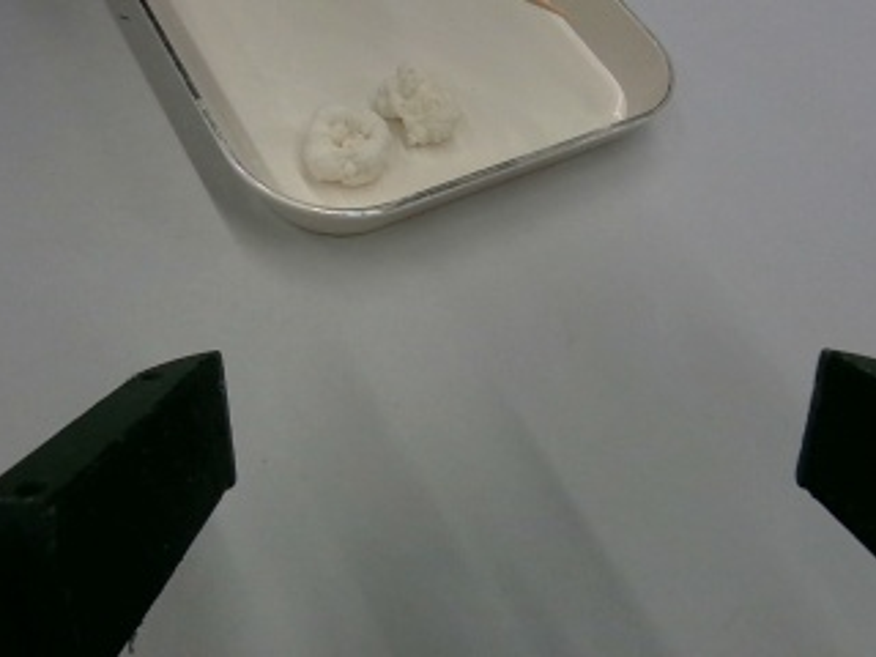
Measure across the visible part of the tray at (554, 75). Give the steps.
True size ≈ 14.1 cm
Edge pixels: (171, 117), (650, 117)
Size in pixels = 650 − 171 = 479 px
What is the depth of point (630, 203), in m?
0.193
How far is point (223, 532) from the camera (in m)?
0.122
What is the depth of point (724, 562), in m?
0.146
